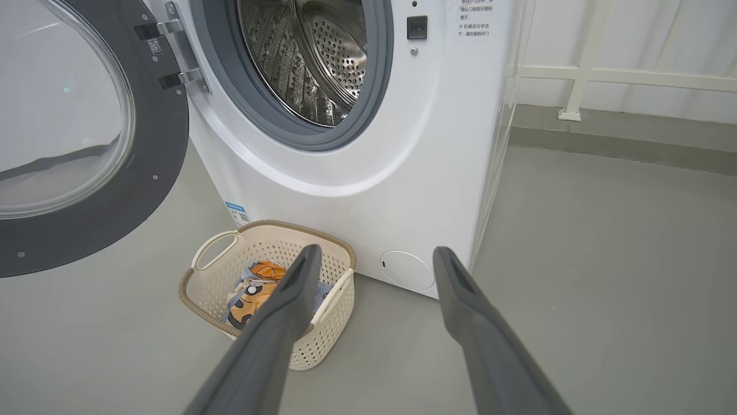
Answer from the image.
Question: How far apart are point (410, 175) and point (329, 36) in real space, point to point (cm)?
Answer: approx. 42.0cm

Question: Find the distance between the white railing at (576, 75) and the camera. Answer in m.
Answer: approx. 0.906m

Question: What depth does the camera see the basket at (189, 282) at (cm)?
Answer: approx. 49.6cm

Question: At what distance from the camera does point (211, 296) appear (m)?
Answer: approx. 0.532m

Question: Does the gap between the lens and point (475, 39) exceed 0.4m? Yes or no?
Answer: no

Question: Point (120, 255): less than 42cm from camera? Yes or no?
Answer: no

